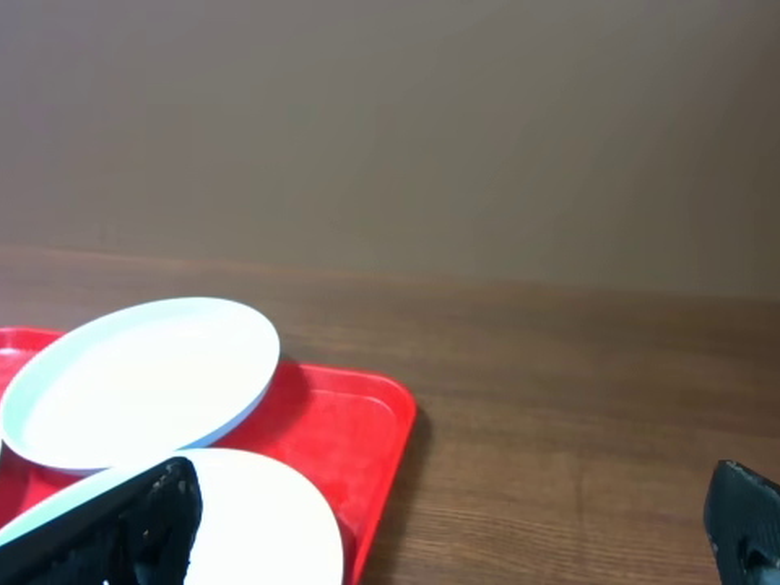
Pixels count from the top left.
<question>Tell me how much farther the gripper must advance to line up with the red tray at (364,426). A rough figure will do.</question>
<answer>roughly 0.24 m</answer>
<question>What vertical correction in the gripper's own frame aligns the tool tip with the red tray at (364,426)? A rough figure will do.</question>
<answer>down: 0.18 m</answer>
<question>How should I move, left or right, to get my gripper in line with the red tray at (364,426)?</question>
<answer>left</answer>
